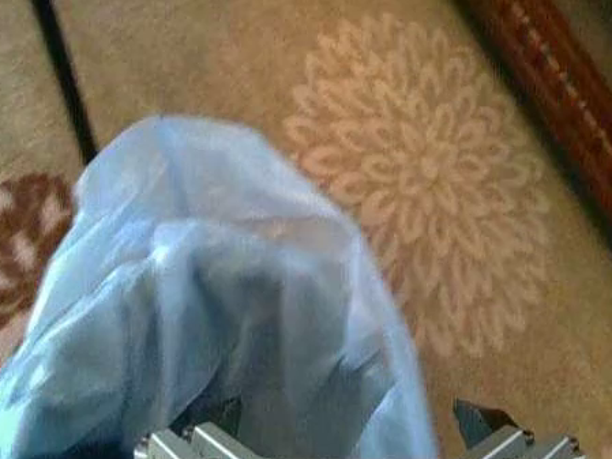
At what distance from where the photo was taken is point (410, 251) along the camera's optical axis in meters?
0.621

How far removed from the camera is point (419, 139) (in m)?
0.688

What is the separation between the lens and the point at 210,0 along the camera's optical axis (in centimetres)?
66.7

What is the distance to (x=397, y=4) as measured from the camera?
0.767m

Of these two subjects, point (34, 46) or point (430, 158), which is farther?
point (430, 158)

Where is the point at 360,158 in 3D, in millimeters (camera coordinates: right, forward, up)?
(80, 648, 76)

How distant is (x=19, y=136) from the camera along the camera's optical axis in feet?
1.712

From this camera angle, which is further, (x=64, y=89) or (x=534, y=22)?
(x=534, y=22)

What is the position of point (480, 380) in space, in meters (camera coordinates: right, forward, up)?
(0.237, 0.587, -0.154)

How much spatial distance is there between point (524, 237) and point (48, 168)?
25.90 inches

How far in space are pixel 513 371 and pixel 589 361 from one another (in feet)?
0.468

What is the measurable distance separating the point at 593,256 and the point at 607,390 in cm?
16.5

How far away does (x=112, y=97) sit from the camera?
1.876ft

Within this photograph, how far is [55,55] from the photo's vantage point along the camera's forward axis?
38.6 cm

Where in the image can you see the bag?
(196,354)

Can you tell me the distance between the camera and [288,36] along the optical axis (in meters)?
0.684

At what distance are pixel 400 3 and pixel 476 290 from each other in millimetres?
391

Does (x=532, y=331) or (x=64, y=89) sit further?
(x=532, y=331)
